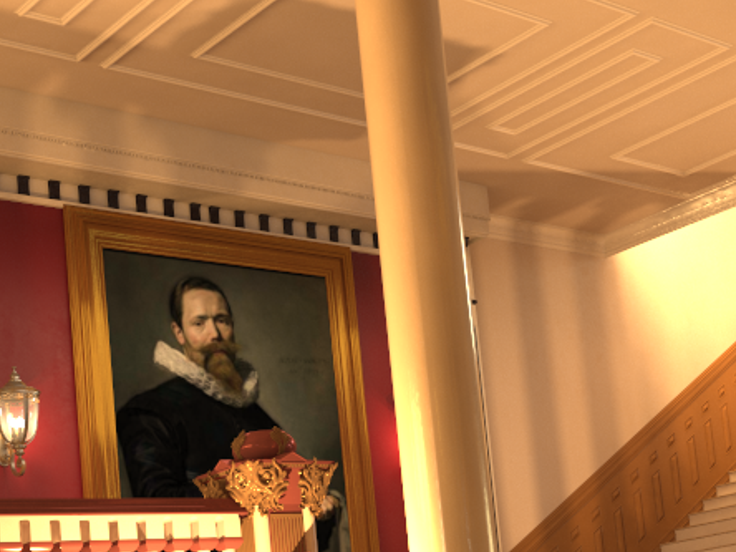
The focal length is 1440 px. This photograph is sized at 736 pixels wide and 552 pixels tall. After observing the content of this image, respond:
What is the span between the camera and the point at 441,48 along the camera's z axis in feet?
20.2

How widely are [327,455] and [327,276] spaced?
1487mm

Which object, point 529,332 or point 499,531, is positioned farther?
point 529,332

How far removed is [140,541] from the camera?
6.18 metres

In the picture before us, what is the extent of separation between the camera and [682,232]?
15.5m

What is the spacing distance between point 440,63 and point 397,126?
1.15ft

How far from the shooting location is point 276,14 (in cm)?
947

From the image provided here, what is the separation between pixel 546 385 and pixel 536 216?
1.60 m

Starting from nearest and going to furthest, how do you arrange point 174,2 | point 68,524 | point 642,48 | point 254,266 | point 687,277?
point 68,524 < point 174,2 < point 642,48 < point 254,266 < point 687,277

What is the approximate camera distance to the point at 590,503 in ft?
44.2

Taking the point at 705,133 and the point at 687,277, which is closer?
the point at 705,133

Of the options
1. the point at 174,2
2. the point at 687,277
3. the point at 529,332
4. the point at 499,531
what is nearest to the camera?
the point at 174,2

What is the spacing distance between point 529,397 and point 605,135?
8.86ft

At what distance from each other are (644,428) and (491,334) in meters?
2.15

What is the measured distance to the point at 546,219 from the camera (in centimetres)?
1389

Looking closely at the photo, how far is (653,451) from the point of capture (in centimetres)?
1424

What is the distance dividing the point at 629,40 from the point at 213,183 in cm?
318

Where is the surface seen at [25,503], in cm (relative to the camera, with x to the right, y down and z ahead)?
(-137, 92, 590)

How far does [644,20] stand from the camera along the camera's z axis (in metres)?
9.98

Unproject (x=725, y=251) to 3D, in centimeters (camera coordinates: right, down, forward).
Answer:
(396, -29, 1592)

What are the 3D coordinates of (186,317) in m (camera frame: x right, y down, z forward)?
(-1.33, 0.32, 10.95)

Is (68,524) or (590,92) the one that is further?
(590,92)

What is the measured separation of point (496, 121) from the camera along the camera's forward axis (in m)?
11.4
